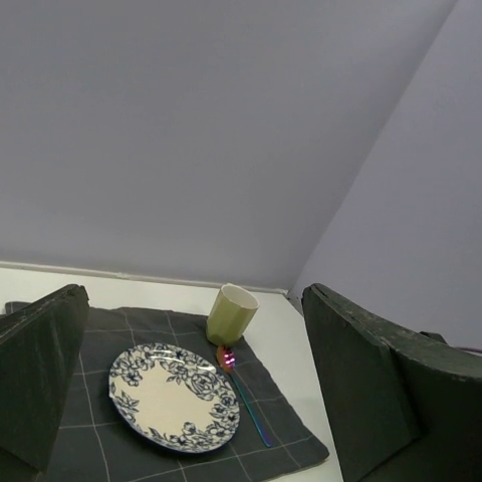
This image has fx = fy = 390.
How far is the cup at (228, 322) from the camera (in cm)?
78.0
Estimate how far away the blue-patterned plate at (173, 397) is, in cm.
59.8
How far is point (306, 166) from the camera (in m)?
0.988
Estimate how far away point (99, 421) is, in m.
0.523
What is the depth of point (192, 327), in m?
0.798
